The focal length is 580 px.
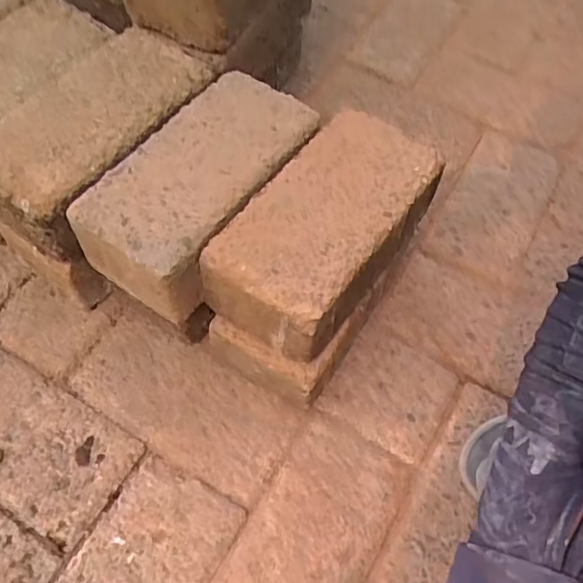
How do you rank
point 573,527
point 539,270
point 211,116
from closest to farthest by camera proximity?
point 573,527, point 211,116, point 539,270

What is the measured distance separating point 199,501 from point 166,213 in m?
0.244

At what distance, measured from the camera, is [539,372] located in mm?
340

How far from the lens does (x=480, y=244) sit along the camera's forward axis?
65.3 cm

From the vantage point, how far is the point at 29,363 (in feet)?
1.812

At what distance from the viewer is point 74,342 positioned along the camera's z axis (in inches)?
22.18

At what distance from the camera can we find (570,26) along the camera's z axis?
80.1 cm

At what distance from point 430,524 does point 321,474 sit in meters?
0.100

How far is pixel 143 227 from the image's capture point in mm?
436

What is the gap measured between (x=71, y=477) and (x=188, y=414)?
0.111 meters

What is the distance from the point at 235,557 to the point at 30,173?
348mm

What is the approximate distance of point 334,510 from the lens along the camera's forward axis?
0.495m

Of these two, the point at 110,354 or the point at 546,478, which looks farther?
the point at 110,354

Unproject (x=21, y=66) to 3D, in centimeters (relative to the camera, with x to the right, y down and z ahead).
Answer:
(-24.1, -20.1, 51.9)

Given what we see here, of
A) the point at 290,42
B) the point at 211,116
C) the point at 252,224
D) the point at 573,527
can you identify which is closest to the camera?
the point at 573,527

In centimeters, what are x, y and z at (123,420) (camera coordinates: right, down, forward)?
(-15.2, 11.7, 52.7)

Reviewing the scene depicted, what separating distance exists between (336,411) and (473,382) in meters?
0.140

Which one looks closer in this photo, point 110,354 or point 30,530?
point 30,530

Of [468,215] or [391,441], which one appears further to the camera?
[468,215]

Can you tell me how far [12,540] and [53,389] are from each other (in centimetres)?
13.0

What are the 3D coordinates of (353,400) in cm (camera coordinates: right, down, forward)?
(5.8, 10.2, 54.5)

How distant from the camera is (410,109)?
2.566 feet

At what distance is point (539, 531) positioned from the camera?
0.293 meters
